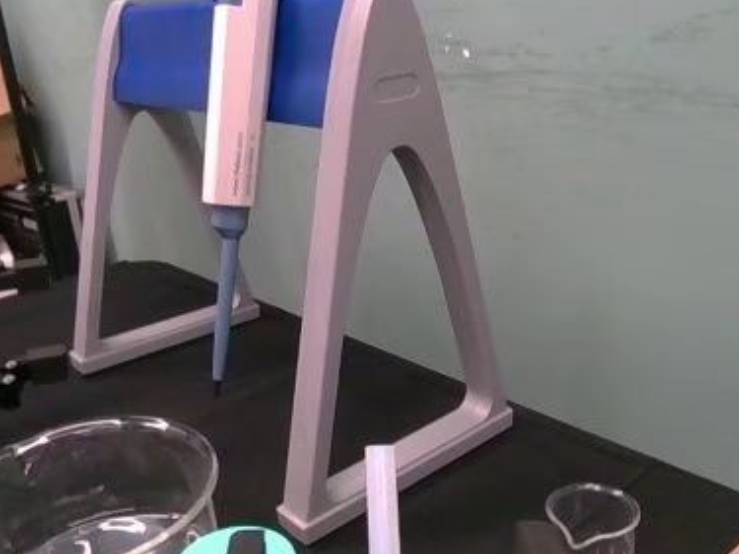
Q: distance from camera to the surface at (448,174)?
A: 40.7 cm
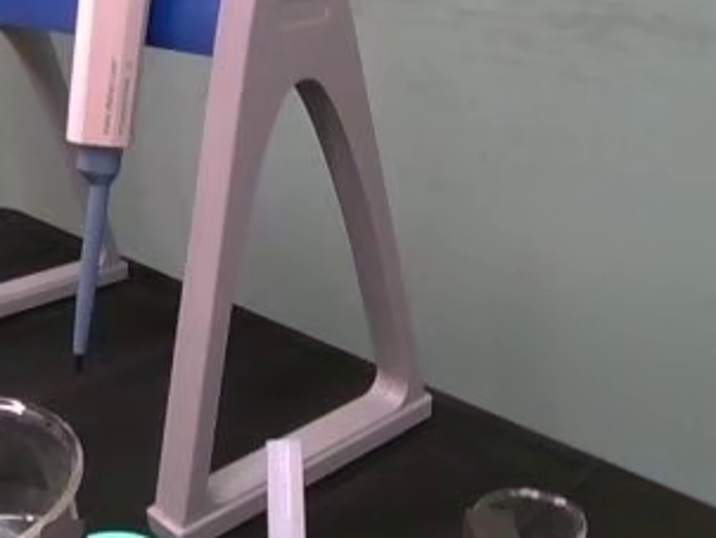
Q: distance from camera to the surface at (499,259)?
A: 81.1 cm
